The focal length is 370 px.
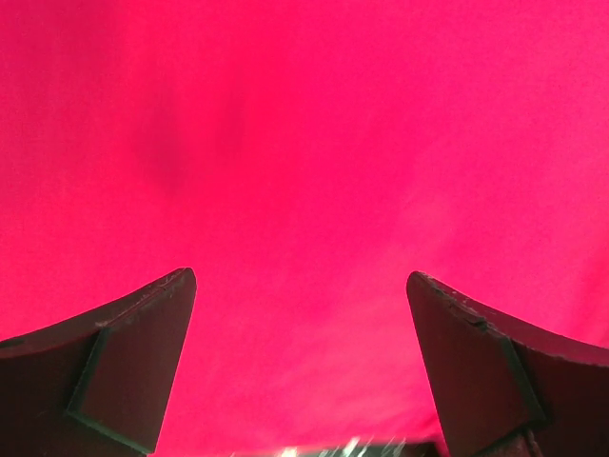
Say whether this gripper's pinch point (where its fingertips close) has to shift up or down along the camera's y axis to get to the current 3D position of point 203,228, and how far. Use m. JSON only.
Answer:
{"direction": "up", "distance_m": 0.022}

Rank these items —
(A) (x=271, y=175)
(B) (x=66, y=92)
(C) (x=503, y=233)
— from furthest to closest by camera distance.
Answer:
1. (C) (x=503, y=233)
2. (A) (x=271, y=175)
3. (B) (x=66, y=92)

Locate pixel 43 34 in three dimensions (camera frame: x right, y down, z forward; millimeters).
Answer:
(-121, -91, 170)

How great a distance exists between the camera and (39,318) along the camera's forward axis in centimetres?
19.4

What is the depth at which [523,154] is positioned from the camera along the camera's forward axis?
28.8 centimetres

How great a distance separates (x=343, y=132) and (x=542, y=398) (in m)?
0.195

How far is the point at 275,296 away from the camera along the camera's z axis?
242 millimetres

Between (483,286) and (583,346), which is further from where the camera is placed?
(483,286)

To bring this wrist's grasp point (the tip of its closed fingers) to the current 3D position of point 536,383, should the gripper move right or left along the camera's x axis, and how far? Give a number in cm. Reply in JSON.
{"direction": "right", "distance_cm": 4.5}

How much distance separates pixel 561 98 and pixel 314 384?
0.950 feet

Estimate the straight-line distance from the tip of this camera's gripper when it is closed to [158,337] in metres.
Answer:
0.058

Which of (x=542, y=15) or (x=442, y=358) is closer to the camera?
(x=442, y=358)

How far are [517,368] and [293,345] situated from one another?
197 mm

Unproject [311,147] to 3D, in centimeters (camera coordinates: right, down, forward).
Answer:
(0.4, -5.3, 23.1)

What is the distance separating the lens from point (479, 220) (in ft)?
0.959

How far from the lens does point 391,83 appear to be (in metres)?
0.240

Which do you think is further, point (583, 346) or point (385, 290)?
point (385, 290)

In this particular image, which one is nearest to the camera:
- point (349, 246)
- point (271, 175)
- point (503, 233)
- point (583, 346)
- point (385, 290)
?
point (583, 346)

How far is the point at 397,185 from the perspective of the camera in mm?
259

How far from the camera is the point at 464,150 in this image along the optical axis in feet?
0.890

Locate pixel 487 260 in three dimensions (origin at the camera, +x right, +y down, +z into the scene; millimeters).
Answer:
(149, 23, 303)

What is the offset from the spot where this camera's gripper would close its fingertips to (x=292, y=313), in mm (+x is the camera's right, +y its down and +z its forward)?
(-7, 36, 101)

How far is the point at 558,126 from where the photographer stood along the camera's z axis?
0.951 feet

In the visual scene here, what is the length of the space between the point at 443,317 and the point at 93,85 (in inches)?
7.49

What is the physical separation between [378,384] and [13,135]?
0.290m

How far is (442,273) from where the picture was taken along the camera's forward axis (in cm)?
29.0

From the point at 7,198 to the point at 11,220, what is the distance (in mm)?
11
